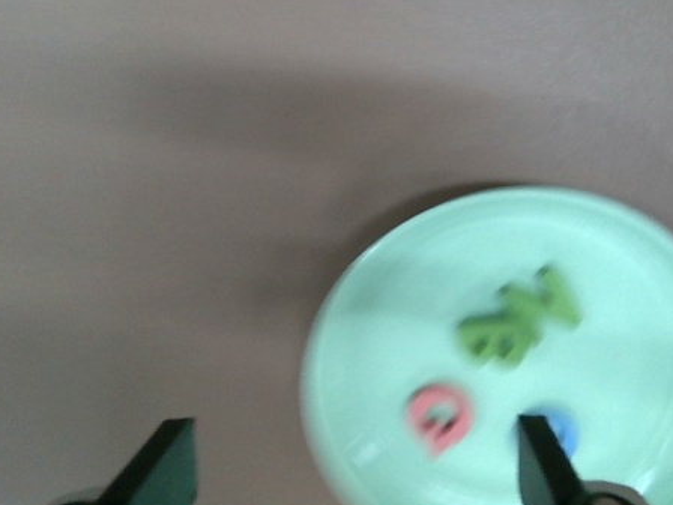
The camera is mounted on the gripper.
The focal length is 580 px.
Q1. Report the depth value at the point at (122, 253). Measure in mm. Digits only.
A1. 309

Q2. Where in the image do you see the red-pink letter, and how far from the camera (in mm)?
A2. (436, 417), 300 millimeters

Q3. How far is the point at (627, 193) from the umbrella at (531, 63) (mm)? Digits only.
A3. Umbrella not visible.

